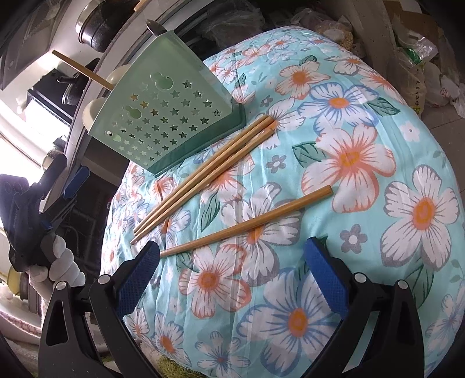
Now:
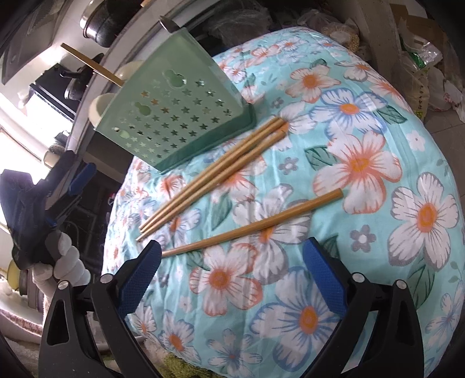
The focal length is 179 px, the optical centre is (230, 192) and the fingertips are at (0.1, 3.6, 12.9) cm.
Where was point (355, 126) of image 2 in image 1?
[345, 119]
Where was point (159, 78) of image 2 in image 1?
[148, 81]
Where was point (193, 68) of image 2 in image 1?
[180, 69]
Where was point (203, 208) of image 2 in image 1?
[193, 209]
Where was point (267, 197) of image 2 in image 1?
[254, 197]
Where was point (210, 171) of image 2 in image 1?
[199, 172]
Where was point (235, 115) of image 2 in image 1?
[225, 115]
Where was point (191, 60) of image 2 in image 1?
[178, 61]
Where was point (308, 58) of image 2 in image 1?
[298, 55]
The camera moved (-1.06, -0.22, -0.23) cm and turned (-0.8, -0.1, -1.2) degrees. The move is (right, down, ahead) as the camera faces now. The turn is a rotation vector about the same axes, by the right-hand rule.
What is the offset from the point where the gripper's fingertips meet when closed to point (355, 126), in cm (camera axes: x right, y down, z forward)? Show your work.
Same point in image 1: (345, 119)
Lens distortion: too large to triangulate
Depth by eye ≈ 11.6 cm
Right of the camera ≈ 10.5 cm
Down from the camera ≈ -5.6 cm
From the fingertips = (right, down, depth) - fingertips = (10.5, -5.6, 11.6) - (0.1, 3.6, 12.9) = (10.4, -9.2, -1.3) cm
Between the fingers? no
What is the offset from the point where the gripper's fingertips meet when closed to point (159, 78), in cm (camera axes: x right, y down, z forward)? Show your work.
Same point in image 1: (148, 81)
Lens distortion: too large to triangulate
Depth by eye ≈ 14.8 cm
Right of the camera ≈ -7.3 cm
Down from the camera ≈ -11.8 cm
From the fingertips = (right, down, depth) - fingertips = (-7.3, -11.8, 14.8) - (0.1, 3.6, 12.9) = (-7.4, -15.4, 1.9) cm
Between the fingers? no
